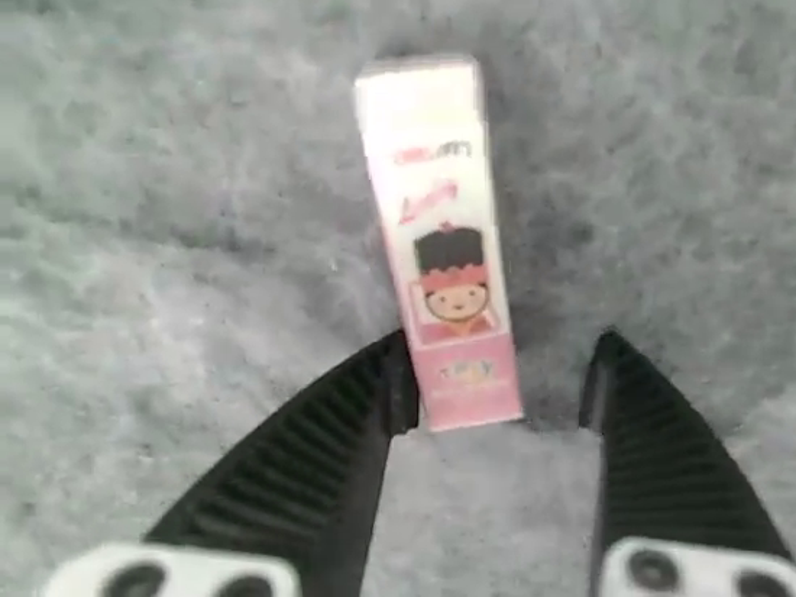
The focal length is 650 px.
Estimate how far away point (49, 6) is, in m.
0.096
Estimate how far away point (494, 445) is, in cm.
12.8
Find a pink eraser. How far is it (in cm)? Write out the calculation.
Position in the image: (420, 105)
Opposite edges: (386, 249), (497, 235)
Apparent size = sqrt((497 - 386)^2 + (249 - 235)^2) = 112 px
Real size: about 1.6 cm
Depth = focal length * real size / apparent size = 650 * 1.6 / 112 = 9.3 cm
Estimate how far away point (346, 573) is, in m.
0.089
